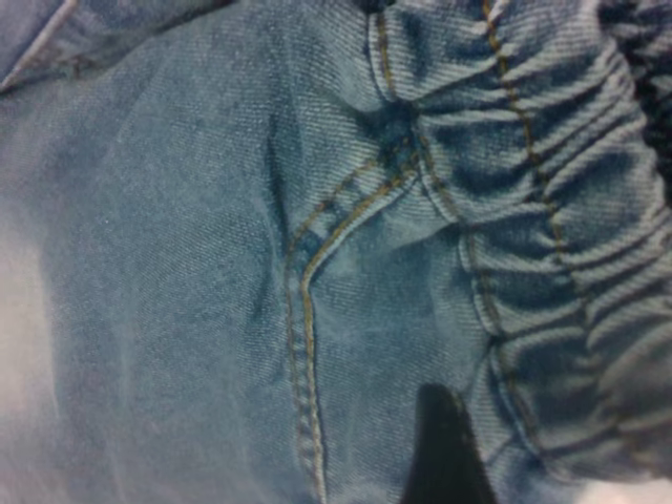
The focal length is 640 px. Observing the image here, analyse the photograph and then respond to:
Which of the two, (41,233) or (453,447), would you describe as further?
(41,233)

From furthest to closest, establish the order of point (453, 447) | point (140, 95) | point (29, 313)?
point (29, 313), point (140, 95), point (453, 447)

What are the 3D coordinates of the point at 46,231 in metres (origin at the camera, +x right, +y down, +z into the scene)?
(-0.116, -0.011, 0.263)

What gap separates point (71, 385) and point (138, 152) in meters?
0.12

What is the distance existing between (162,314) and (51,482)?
0.15 metres

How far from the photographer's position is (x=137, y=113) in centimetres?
20.7

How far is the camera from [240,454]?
0.699ft

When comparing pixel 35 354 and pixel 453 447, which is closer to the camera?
pixel 453 447

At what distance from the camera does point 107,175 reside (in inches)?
8.89

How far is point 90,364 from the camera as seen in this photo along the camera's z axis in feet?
0.87

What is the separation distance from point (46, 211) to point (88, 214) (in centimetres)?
3.1

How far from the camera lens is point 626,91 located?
0.368 ft

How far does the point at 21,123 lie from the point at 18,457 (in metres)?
0.18

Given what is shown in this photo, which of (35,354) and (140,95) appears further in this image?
(35,354)

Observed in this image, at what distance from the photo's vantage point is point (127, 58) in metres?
0.21

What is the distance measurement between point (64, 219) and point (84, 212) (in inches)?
0.64

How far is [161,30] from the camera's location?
0.631 feet

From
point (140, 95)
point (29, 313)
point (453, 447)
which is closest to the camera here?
point (453, 447)

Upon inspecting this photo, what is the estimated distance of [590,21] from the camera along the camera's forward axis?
113 mm

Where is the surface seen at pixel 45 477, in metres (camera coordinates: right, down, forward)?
(-0.140, 0.107, 0.316)

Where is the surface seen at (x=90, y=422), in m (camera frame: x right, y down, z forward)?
(-0.103, 0.070, 0.275)

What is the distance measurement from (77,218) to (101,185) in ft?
0.08

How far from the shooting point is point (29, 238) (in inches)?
10.79
